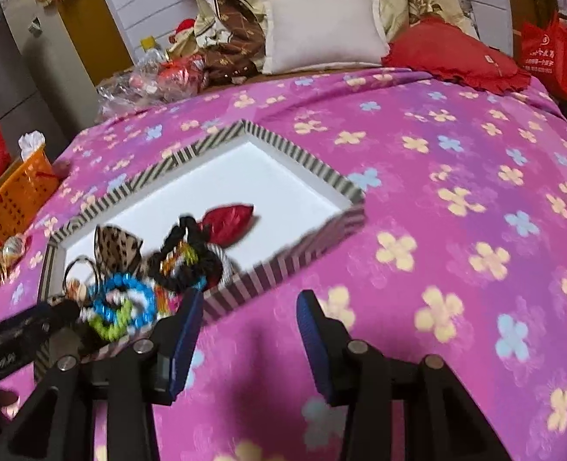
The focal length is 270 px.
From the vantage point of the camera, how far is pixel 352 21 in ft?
2.04

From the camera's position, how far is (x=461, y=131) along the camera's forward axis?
11.78 inches

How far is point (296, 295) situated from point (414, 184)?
0.17 meters

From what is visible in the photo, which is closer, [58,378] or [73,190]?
[58,378]

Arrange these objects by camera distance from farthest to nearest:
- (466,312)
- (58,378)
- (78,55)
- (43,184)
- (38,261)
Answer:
(78,55) → (43,184) → (38,261) → (466,312) → (58,378)

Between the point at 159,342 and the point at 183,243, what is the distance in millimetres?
143

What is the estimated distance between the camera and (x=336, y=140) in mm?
328

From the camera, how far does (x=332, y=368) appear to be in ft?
0.24

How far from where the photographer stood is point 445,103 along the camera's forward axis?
1.186 feet

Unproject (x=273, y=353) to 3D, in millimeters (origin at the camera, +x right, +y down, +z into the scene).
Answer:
(-5, 83, 167)

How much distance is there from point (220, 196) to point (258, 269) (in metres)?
0.14

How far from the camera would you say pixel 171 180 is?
0.33 meters

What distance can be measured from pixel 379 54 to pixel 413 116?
44.9 cm

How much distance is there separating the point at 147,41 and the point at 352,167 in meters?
1.14

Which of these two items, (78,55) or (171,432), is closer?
(171,432)

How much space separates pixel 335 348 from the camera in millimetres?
81

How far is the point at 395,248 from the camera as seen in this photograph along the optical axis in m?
0.20

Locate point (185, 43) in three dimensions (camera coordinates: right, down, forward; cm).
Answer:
(-34.5, -71.7, 77.2)

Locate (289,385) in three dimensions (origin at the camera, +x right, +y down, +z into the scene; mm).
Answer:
(7, 99, 149)

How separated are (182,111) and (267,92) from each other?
0.23 m

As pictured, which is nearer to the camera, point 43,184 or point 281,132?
point 281,132

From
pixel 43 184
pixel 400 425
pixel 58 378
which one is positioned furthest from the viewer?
pixel 43 184

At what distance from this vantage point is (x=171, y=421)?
5.41 inches
